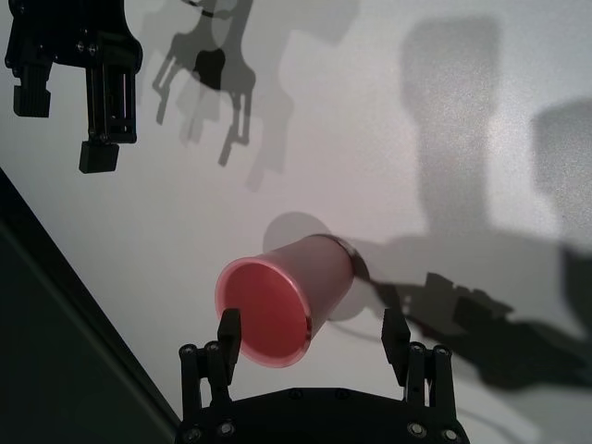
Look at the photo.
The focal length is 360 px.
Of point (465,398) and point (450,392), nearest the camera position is point (450,392).
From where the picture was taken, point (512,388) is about 8.8 inches away.
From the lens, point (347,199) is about 10.1 inches away.
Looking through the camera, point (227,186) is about 12.3 inches away.
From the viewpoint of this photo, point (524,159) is 7.7 inches away.
